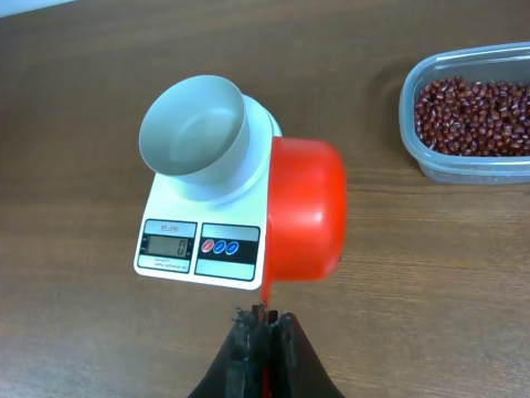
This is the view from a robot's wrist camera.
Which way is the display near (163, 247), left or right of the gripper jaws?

left

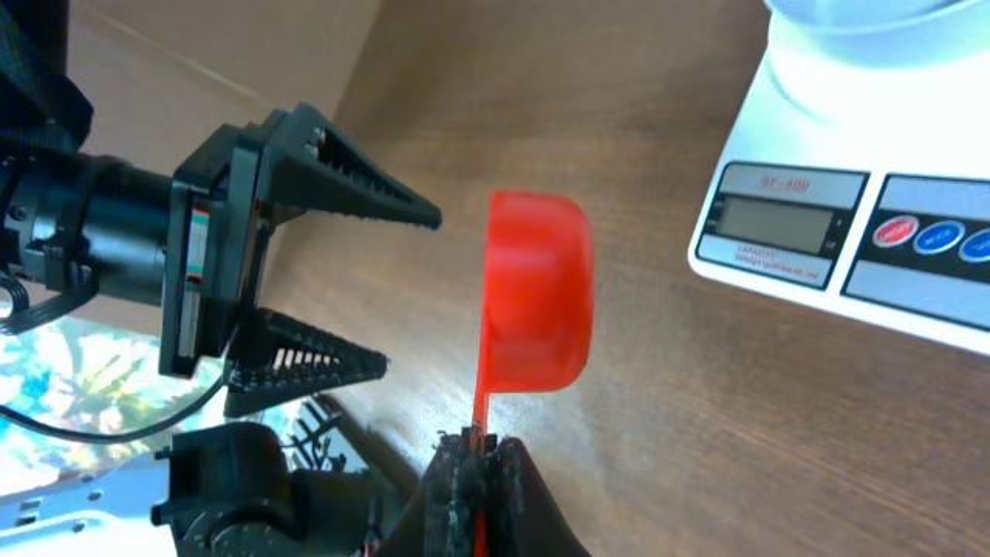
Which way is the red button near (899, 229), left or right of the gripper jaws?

right

